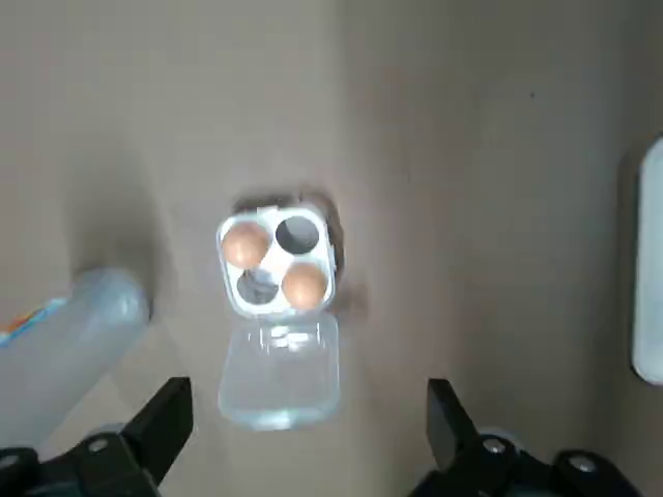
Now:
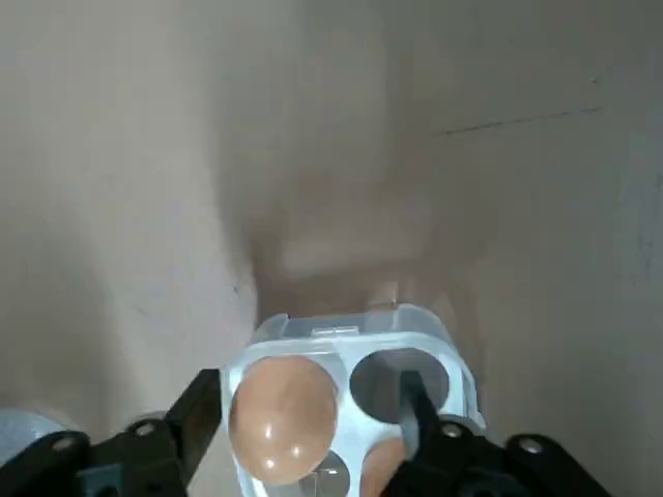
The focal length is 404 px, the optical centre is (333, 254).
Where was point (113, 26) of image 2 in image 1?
[164, 71]
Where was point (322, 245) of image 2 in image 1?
[264, 174]
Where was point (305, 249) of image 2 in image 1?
[256, 176]
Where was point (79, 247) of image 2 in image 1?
[143, 178]
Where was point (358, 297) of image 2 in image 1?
[282, 200]
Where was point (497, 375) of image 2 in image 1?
[351, 237]
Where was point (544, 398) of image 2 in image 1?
[374, 248]
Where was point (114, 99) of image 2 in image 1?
[163, 105]
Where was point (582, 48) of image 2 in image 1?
[371, 84]
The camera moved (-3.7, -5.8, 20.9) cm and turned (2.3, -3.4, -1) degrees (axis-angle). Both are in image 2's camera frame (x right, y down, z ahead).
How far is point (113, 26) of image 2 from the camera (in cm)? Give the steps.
In image 1: (164, 71)
Lens distortion: small
With the camera's turn undone = (164, 71) rotated by (-2.3, 3.4, 1) degrees = (197, 91)
Parallax in x = 197 - 113 = 84 px
Pixels from centre = 197 - 333 = -136 px
Depth = (focal length * move right - pixels from centre * move ahead) / parallax = (404 * (-3.7) - (-136) * 20.9) / 84 = (-1494.8 - (-2842.4)) / 84 = 1347.6 / 84 = 16.0 cm
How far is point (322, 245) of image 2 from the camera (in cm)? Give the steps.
In image 1: (264, 174)
Lens distortion: small
With the camera's turn undone = (264, 174) rotated by (-2.3, 3.4, 1) degrees = (290, 190)
Parallax in y = 190 - 245 = -55 px
Pixels from centre = 190 - 254 = -64 px
Depth = (focal length * move down - pixels from centre * move ahead) / parallax = (404 * (-5.8) - (-64) * 20.9) / (-55) = (-2343.2 - (-1337.6)) / (-55) = -1005.6 / (-55) = 18.3 cm
